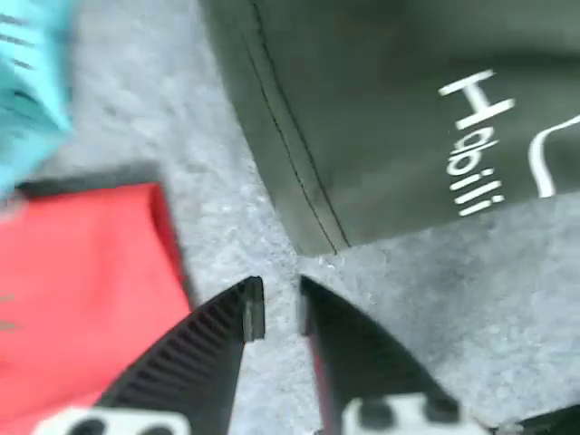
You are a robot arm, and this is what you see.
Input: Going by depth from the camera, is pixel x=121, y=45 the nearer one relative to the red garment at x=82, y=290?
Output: Yes.
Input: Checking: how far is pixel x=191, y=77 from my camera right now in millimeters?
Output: 153
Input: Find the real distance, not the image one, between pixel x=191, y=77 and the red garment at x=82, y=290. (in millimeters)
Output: 101
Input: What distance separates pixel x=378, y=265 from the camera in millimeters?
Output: 191
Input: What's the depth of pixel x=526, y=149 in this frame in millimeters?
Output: 166
